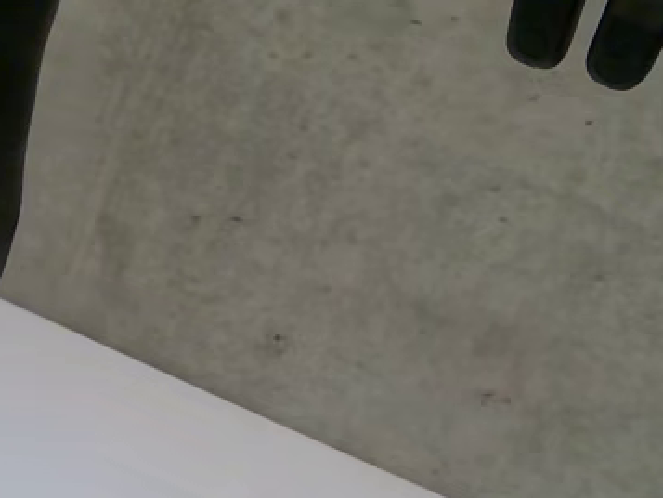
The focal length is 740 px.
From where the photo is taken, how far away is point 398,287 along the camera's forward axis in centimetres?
67.2

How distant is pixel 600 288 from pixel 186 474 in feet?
1.27

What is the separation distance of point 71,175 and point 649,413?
57.8 centimetres

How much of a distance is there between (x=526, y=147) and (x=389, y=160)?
0.12m

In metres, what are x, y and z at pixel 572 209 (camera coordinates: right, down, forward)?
(0.210, -0.035, 0.639)

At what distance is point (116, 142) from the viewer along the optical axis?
0.68 meters

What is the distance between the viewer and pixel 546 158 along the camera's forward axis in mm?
635

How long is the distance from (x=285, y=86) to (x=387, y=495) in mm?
379

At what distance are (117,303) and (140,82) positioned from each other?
0.21m

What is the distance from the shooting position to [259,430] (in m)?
0.68

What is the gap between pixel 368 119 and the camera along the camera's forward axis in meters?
0.65

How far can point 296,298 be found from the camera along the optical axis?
68.6 cm

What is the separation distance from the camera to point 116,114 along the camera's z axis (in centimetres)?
68.0

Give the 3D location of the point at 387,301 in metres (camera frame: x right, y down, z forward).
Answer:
(0.051, 0.048, 0.675)

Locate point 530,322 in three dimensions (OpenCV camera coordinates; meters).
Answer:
(0.179, 0.066, 0.661)

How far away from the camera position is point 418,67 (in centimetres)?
63.6

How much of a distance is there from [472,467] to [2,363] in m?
0.43

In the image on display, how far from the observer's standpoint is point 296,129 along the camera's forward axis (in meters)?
0.66
